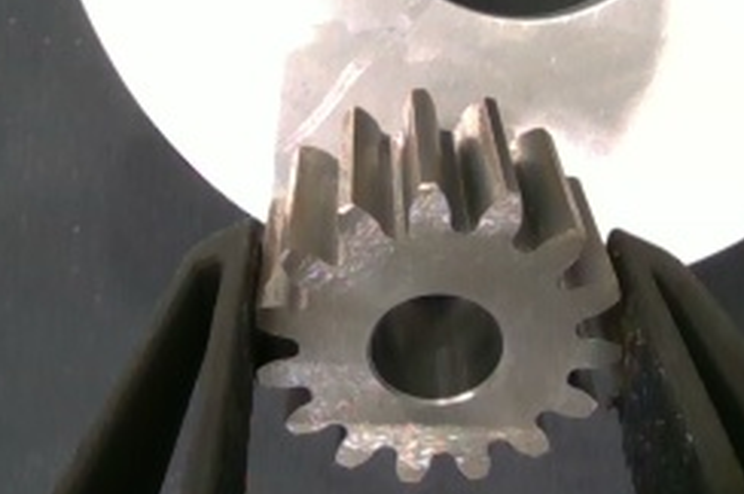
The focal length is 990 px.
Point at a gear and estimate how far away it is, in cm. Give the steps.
Location: (440, 288)
Endpoints: (263, 286), (617, 286)
Size in pixels = 617 - 263 = 354 px
Actual size ≈ 3.9 cm
Depth = focal length × actual size / size in pixels = 990 × 3.9 / 354 = 10.9 cm
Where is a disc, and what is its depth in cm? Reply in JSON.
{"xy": [708, 86], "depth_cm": 15.3}
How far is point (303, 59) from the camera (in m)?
0.15
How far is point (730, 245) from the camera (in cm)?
16.7
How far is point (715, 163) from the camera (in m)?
0.16
